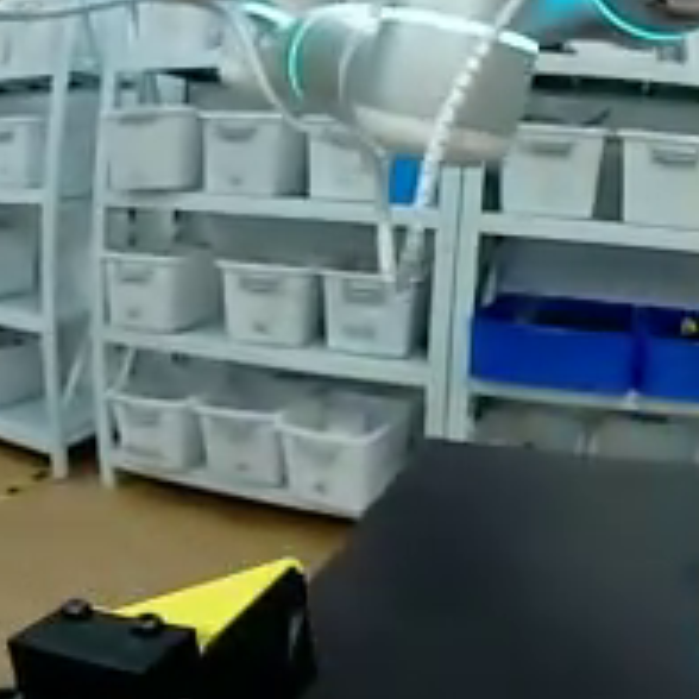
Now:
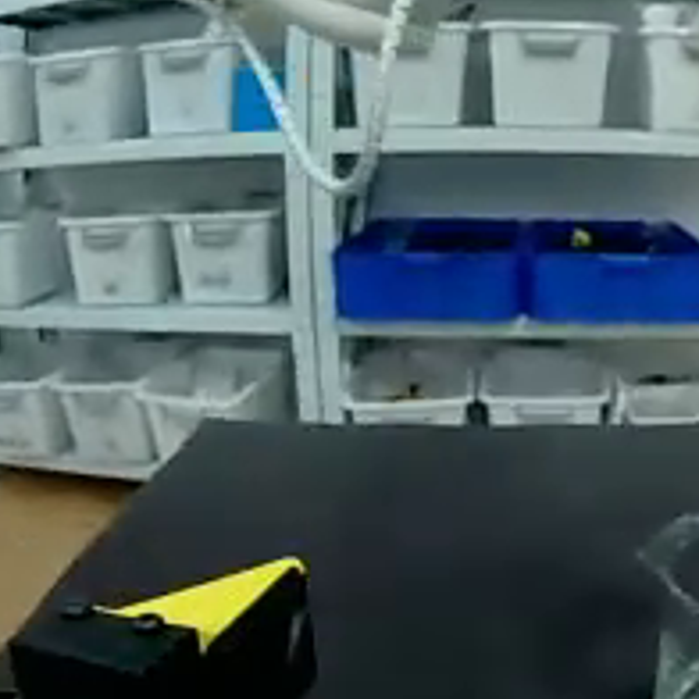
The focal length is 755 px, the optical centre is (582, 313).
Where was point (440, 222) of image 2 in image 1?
[563, 301]
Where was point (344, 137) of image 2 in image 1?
[489, 219]
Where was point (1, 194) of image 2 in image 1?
[148, 228]
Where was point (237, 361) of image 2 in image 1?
[369, 406]
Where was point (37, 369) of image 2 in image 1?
[176, 390]
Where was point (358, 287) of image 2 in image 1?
[488, 351]
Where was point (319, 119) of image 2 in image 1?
[469, 201]
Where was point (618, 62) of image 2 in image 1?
out of view
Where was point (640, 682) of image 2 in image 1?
out of view
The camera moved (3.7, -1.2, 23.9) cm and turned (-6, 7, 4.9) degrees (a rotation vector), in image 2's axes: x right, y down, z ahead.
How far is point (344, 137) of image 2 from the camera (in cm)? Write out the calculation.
Match in image 1: (489, 219)
Lens distortion: too large to triangulate
Depth by eye ≈ 157.0 cm
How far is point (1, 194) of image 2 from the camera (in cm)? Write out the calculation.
Match in image 1: (148, 228)
Lens distortion: too large to triangulate
Depth by eye ≈ 197.3 cm
